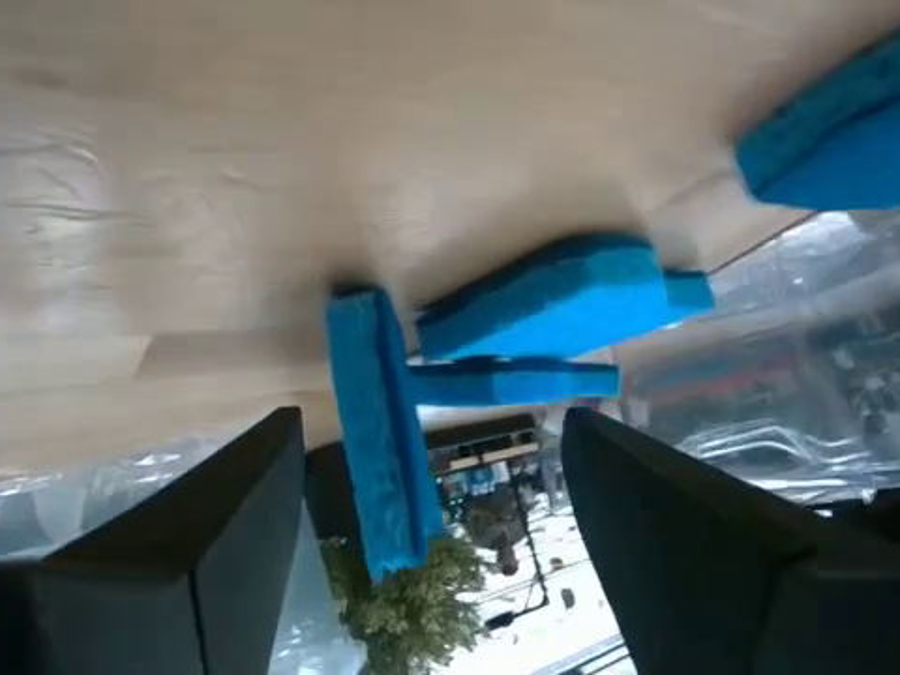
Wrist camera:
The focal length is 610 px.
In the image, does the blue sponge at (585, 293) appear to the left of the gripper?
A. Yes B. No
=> B
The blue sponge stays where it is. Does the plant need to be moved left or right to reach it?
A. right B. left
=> A
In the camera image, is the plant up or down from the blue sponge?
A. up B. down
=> B
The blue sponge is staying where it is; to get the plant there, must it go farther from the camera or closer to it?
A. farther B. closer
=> B
